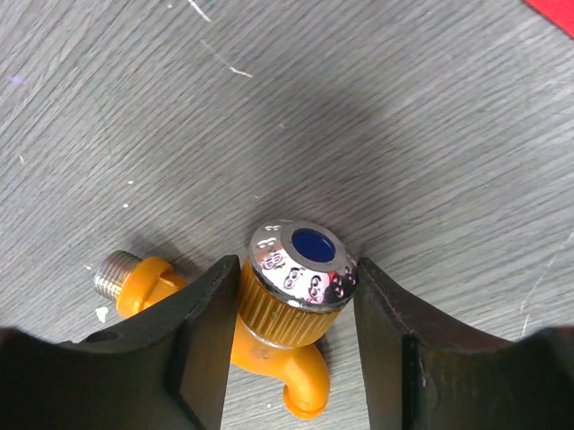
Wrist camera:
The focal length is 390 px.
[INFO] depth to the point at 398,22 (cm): 11.3
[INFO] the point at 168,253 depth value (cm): 17.1
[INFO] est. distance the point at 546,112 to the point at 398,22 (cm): 5.1
